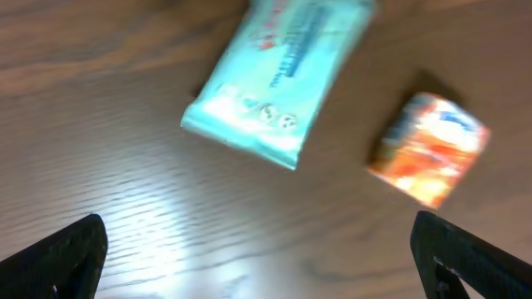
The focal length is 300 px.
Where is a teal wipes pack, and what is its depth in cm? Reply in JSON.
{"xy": [255, 107], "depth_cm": 19.9}
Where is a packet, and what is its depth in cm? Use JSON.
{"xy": [431, 145], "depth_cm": 22.1}
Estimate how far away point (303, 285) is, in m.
0.264
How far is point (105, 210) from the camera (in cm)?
22.3
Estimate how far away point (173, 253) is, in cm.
23.9
